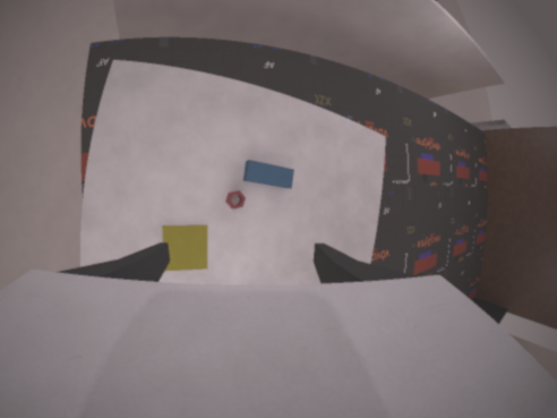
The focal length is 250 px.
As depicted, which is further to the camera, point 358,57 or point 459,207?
point 358,57

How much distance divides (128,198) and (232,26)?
60.8 cm

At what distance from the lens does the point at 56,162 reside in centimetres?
77.7

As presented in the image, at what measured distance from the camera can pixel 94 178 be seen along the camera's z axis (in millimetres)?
288

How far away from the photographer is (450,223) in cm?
71.5

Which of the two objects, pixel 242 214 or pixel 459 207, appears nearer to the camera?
pixel 242 214

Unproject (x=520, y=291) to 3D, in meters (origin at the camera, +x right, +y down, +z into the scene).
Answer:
(1.138, 0.340, 0.739)

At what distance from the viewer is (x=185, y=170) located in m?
0.349

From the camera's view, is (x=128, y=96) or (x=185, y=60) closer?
(x=128, y=96)

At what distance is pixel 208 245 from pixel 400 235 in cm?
46.1

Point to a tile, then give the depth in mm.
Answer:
(186,247), 353 mm

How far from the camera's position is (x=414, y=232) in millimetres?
610

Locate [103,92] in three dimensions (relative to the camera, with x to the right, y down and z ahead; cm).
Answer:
(-25.3, -18.1, 28.2)

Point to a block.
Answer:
(268, 175)

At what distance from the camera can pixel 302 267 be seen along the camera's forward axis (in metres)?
0.451

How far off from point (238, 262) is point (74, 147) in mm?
986

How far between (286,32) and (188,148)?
58.4 cm

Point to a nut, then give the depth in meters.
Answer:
(240, 199), 0.384 meters

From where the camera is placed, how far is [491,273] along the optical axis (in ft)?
2.934

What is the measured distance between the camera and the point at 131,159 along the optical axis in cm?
31.2
